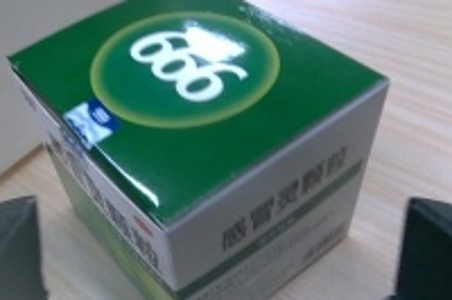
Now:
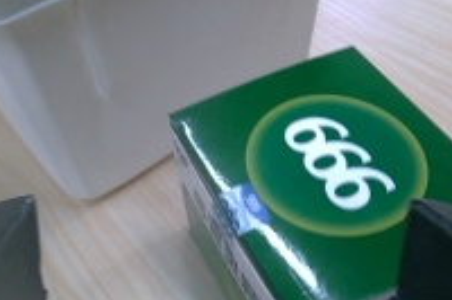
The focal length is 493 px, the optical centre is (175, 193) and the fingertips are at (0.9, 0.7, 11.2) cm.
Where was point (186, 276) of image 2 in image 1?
[75, 254]
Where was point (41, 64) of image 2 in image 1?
out of view
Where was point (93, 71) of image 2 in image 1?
out of view
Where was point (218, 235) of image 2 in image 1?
[78, 172]
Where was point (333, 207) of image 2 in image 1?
[185, 102]
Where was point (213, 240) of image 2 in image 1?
[82, 188]
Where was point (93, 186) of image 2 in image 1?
out of view
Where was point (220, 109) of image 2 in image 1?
[60, 44]
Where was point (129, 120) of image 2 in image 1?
out of view
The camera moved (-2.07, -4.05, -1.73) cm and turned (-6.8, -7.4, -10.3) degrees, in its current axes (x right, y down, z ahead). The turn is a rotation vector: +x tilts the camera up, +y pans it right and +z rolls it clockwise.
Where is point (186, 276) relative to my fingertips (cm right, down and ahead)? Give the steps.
Match in image 1: (75, 254)
Lens distortion: small
Without the rotation = (75, 254) rotated by (6.8, 7.4, 10.3) degrees = (136, 182)
Disparity in y = 182 − 276 = -94 px
Pixels from centre = 182 − 193 = -11 px
Depth = (focal length × move down − pixels from centre × move ahead) ÷ disparity = (493 × (-4.05) − (-11) × (-1.73)) ÷ (-94) = (-1996.65 − 19.03) ÷ (-94) = -2015.68 ÷ (-94) = 21.4 cm
Right of the camera = (x − centre x) × depth ÷ focal length = (186 − 175) × 21.4 ÷ 493 = 0.5 cm
Down from the camera = (y − centre y) × depth ÷ focal length = (276 − 193) × 21.4 ÷ 493 = 3.6 cm
Offset = (right, down, depth) − fingertips = (0.5, 3.6, 21.4) − (0.9, 0.7, 11.2) = (-0.4, 2.9, 10.2) cm
Would the fingertips close on that exact spot? no
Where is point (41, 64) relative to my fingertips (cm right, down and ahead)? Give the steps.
Match in image 1: out of view, so can't triangulate
Estimated depth ≈ 16.3 cm
Right of the camera = (x − centre x) × depth ÷ focal length = (41 − 175) × 16.3 ÷ 493 = -4.4 cm
Down from the camera = (y − centre y) × depth ÷ focal length = (64 − 193) × 16.3 ÷ 493 = -4.3 cm
Offset = (right, down, depth) − fingertips = (-4.4, -4.3, 16.3) − (0.9, 0.7, 11.2) = (-5.3, -5.0, 5.1) cm
Would the fingertips close on that exact spot? no
